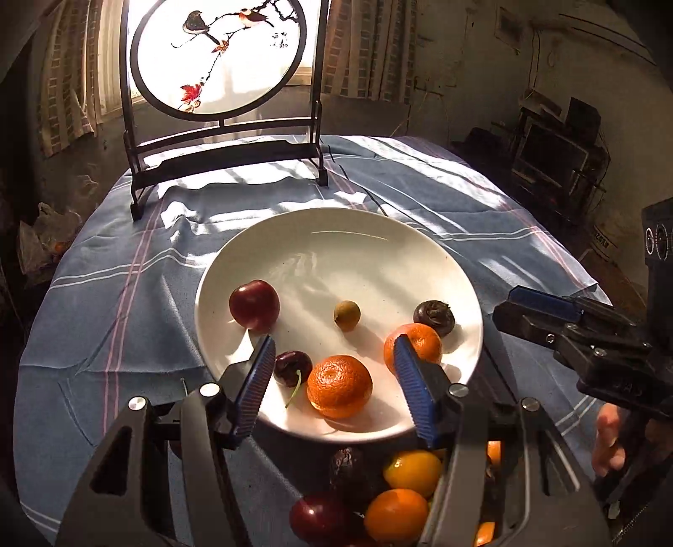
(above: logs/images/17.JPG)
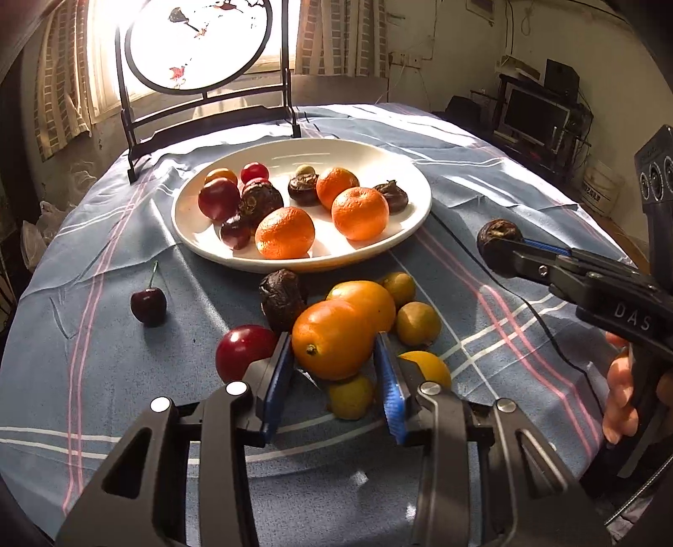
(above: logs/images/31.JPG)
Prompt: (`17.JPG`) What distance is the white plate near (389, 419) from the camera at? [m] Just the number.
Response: 0.158

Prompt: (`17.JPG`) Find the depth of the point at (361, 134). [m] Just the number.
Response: 1.054

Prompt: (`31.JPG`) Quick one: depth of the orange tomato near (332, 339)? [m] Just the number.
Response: 0.100

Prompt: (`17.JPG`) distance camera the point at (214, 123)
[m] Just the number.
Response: 0.360

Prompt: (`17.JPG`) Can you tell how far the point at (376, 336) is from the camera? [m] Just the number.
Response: 0.220

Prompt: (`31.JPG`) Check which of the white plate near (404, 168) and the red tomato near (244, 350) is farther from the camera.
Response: white plate

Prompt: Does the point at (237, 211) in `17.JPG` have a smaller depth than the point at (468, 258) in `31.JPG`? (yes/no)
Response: no

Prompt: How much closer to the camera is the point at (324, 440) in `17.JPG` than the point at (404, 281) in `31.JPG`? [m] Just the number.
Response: 0.026

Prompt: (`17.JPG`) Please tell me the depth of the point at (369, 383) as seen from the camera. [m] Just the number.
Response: 0.157

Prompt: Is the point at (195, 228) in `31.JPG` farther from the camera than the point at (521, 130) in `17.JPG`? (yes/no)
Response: no

